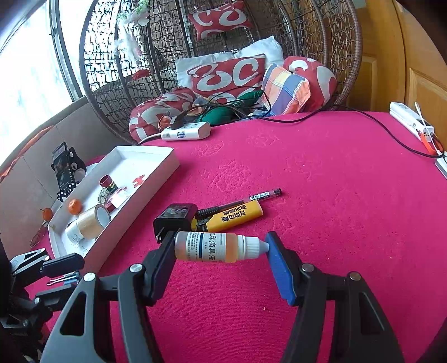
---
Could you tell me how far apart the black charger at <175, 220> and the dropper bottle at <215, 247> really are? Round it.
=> 4 cm
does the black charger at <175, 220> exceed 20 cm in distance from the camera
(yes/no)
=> no
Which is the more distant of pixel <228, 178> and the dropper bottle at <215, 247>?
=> pixel <228, 178>
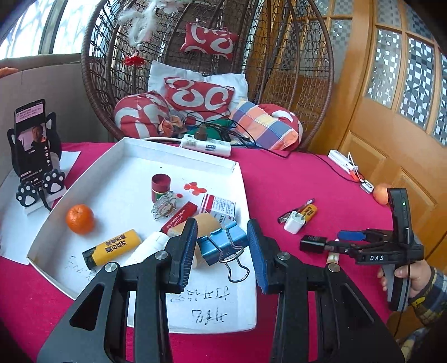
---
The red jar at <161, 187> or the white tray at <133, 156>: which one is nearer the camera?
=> the red jar
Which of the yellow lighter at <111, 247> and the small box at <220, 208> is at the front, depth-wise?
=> the yellow lighter
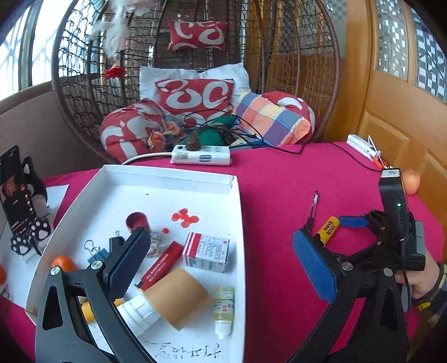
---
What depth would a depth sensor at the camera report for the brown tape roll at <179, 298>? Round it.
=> 12 cm
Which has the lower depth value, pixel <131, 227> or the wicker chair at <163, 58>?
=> pixel <131, 227>
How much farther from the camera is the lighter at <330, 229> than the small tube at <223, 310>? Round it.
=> 9 cm
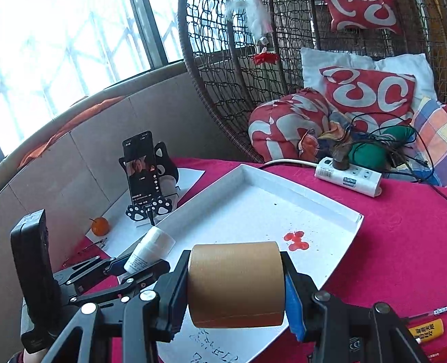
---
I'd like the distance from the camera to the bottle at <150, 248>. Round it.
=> 20 cm
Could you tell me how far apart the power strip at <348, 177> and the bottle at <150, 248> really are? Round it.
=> 33 cm
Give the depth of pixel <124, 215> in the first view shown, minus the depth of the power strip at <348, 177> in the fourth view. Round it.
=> -9 cm
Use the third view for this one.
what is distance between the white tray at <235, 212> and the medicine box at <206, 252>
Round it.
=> 8 cm
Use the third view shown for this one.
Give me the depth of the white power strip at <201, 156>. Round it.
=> 35 cm
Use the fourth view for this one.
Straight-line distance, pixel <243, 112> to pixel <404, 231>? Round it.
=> 52 cm
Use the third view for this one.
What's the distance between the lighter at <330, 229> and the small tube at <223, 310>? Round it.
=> 20 cm
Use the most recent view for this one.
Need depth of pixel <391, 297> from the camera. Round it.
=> 16 cm
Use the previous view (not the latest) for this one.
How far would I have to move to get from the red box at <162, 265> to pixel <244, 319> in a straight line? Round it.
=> 11 cm
